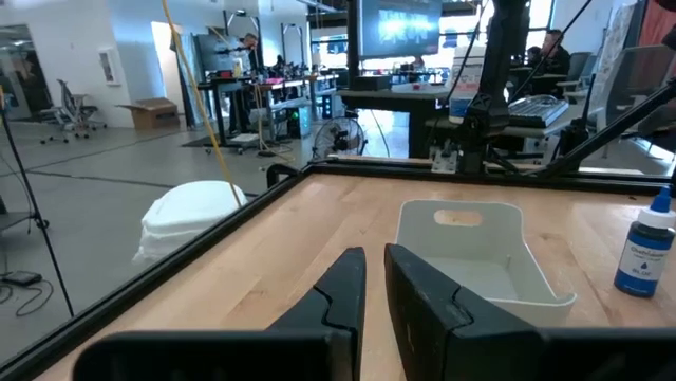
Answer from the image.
Q: How far does the hand have to reach forward to get level with the blue-tipped bottle? (in meters) Just the number.
A: 0.213
Q: so is the blue-tipped bottle left of the tool tip or what
A: No
